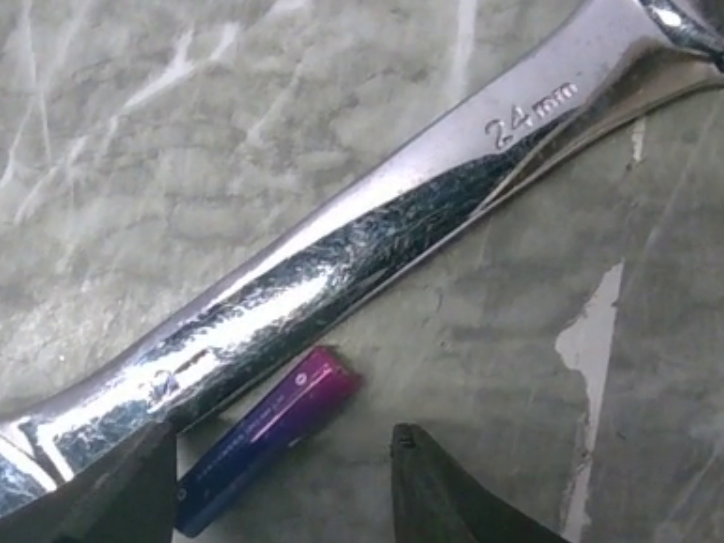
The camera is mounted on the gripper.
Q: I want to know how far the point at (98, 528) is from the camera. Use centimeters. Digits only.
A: 9.0
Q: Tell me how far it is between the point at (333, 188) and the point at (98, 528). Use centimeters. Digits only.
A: 8.4
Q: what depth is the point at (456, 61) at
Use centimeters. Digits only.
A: 15.7
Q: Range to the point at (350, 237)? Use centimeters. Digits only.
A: 15.3
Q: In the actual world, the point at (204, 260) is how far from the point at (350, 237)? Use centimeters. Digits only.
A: 2.9
